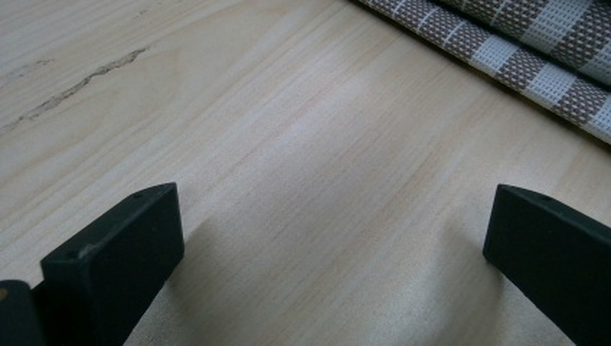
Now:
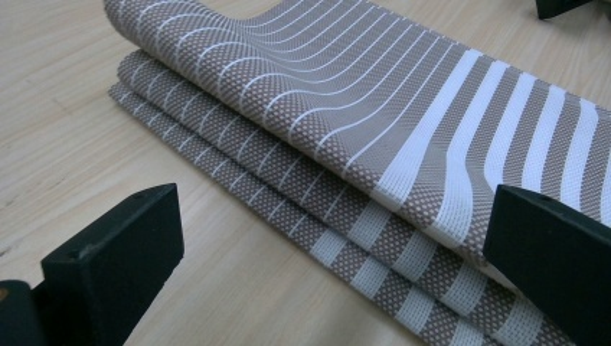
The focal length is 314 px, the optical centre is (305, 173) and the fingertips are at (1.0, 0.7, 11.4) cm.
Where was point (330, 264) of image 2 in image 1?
[499, 69]
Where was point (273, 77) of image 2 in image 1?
out of view
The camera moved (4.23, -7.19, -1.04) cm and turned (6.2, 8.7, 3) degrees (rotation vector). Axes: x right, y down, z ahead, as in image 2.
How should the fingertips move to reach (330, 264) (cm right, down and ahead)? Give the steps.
Same point in image 1: (499, 69)
Lens distortion: small
Without the rotation = (499, 69) rotated by (-6.2, -8.7, -3) degrees = (430, 104)
Parallax in y = 104 - 264 = -160 px
Pixels from centre = 104 - 173 = -69 px
Depth = (focal length * move down - pixels from centre * move ahead) / parallax = (314 * (-7.19) - (-69) * (-1.04)) / (-160) = (-2257.66 - 71.76) / (-160) = -2329.42 / (-160) = 14.6 cm
Right of the camera = (x - centre x) * depth / focal length = (330 - 305) * 14.6 / 314 = 1.2 cm
Down from the camera = (y - centre y) * depth / focal length = (264 - 173) * 14.6 / 314 = 4.2 cm
From the fingertips = (right, down, depth) - fingertips = (1.2, 4.2, 14.6) - (1.0, 0.7, 11.4) = (0.2, 3.5, 3.2) cm
Between the fingers? no
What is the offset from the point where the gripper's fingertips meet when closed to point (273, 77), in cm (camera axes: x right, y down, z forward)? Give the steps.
Same point in image 1: out of view, so can't triangulate
Depth ~ 13.8 cm
Right of the camera = (x - centre x) * depth / focal length = (273 - 305) * 13.8 / 314 = -1.4 cm
Down from the camera = (y - centre y) * depth / focal length = (77 - 173) * 13.8 / 314 = -4.2 cm
From the fingertips = (right, down, depth) - fingertips = (-1.4, -4.2, 13.8) - (1.0, 0.7, 11.4) = (-2.4, -4.9, 2.4) cm
Between the fingers? no
